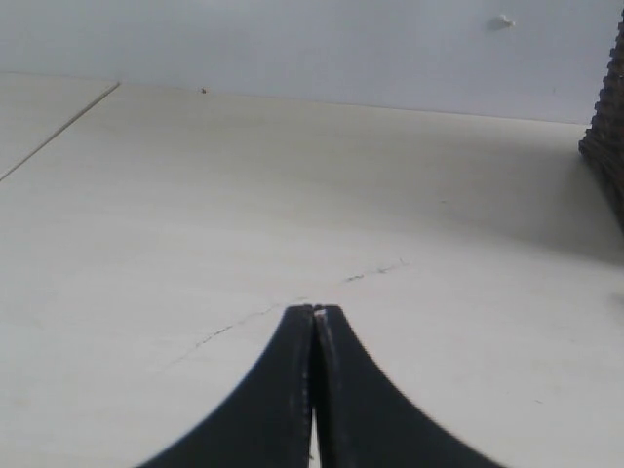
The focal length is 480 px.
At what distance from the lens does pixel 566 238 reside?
427mm

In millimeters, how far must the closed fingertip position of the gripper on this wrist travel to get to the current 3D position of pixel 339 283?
251

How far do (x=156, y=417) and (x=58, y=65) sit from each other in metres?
0.581

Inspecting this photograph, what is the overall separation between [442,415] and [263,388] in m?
0.237

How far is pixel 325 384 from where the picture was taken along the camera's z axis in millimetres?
85

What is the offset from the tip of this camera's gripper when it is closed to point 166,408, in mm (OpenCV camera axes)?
(-85, 81, 159)

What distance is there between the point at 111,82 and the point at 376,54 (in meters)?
0.371

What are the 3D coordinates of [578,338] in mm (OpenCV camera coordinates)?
(184, 87, 333)

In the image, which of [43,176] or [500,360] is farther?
[43,176]

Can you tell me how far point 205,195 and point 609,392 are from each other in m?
0.353

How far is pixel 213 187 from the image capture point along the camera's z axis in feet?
1.552

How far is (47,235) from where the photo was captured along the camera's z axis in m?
0.402

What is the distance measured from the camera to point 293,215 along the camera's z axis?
43.9 centimetres

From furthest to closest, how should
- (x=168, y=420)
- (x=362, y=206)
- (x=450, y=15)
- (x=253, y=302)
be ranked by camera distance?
(x=450, y=15) > (x=362, y=206) > (x=253, y=302) > (x=168, y=420)

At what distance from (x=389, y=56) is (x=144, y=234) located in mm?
387

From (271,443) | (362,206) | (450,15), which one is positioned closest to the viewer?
(271,443)

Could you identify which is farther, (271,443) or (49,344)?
(49,344)

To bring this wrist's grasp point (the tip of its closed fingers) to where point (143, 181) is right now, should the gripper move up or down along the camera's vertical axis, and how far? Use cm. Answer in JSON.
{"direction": "up", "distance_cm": 6.2}

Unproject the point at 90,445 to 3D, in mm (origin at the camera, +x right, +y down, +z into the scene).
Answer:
(-118, 125, 259)

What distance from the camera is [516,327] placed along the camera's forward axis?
34.0 cm

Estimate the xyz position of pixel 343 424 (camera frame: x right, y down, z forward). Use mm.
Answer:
(5, 30, 68)

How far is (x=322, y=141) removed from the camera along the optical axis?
0.562 metres

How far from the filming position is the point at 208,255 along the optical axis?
0.389 m

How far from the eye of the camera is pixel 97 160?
0.505m

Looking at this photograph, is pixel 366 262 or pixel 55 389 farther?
pixel 366 262

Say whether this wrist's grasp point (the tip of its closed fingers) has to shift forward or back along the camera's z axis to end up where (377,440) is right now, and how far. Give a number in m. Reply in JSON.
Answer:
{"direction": "back", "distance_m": 0.056}

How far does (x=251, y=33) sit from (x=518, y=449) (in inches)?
21.30
